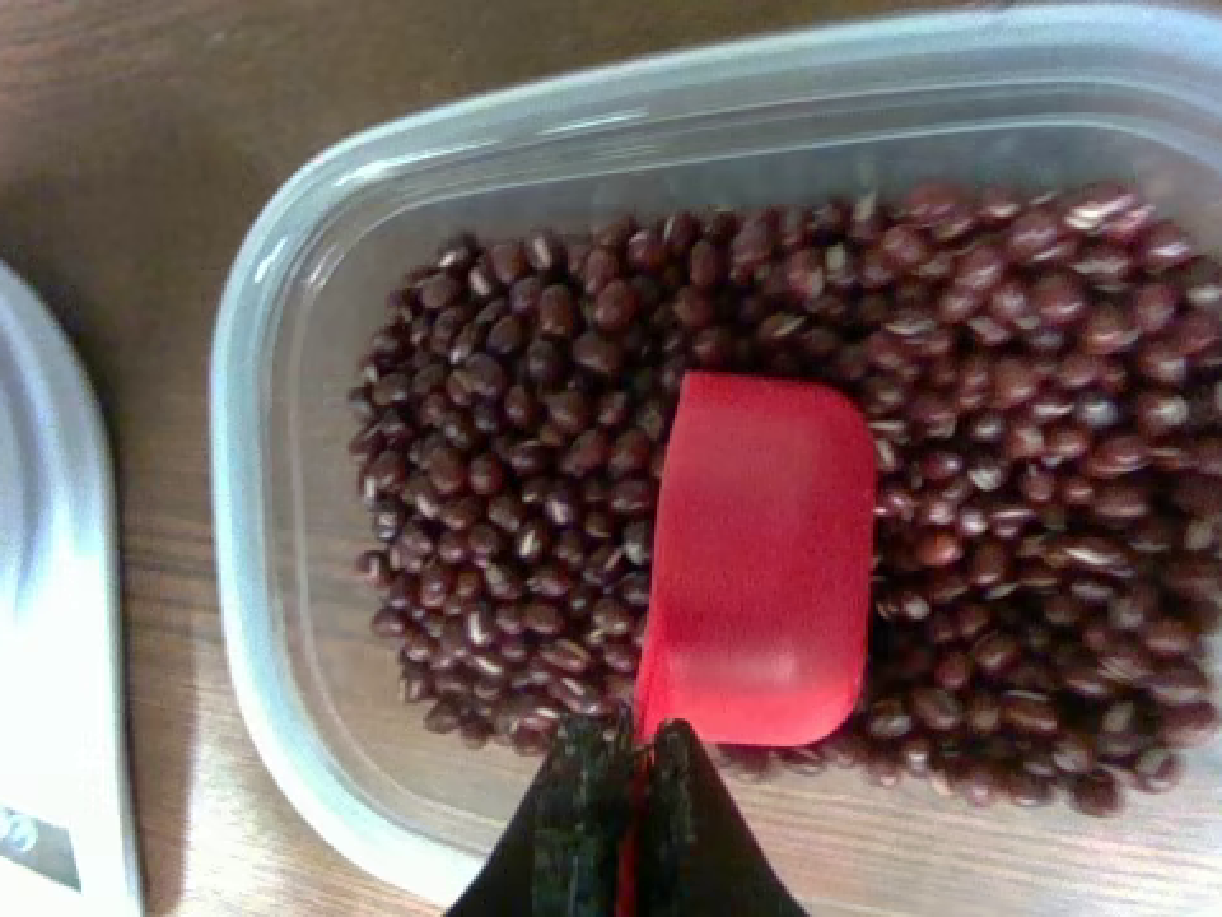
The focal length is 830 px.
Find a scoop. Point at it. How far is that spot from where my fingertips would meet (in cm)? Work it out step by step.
Where the fingertips would meet: pixel (640, 761), depth ≈ 9.5 cm
Scoop: pixel (765, 518), depth ≈ 11.0 cm
Forward = object depth − fingertip depth = 11.0 − 9.5 = 1.5 cm
Right of the fingertips ≈ 1.6 cm
Down from the fingertips ≈ -2.7 cm
Distance = √(forward² + right² + down²) = √(1.5² + 1.6² + (-2.7)²) = 3.5 cm
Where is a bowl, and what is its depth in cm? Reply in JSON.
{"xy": [815, 113], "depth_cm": 10.6}
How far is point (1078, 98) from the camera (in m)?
0.094
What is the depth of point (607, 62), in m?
0.180
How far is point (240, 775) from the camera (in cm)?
24.5
